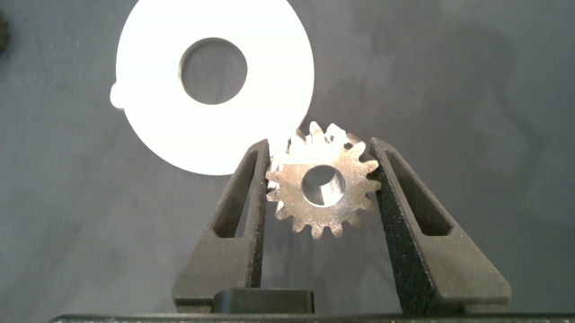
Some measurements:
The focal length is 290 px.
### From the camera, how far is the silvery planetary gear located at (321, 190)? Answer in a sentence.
In camera coordinates, the silvery planetary gear located at (321, 190) has a depth of 11.3 cm.

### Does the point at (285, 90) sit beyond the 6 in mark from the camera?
Yes.

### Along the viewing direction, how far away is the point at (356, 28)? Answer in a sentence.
In camera coordinates, the point at (356, 28) has a depth of 19.8 cm.

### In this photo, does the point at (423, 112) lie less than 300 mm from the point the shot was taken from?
Yes.

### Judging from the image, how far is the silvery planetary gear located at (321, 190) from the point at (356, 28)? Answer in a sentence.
The segment joining the silvery planetary gear located at (321, 190) and the point at (356, 28) has a length of 13.7 cm.

